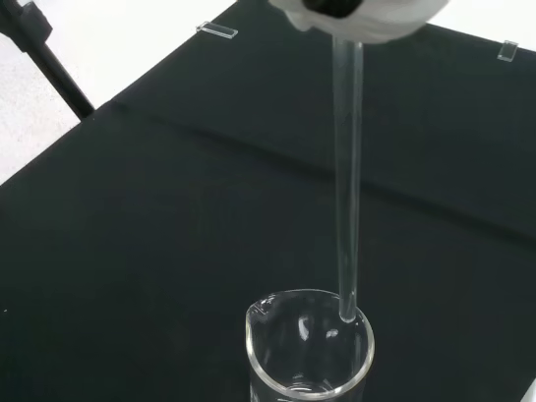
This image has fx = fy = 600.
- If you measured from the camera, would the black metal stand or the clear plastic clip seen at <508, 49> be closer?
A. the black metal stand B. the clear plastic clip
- A.
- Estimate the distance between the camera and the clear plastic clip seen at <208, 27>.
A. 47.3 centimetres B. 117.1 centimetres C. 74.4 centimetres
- C.
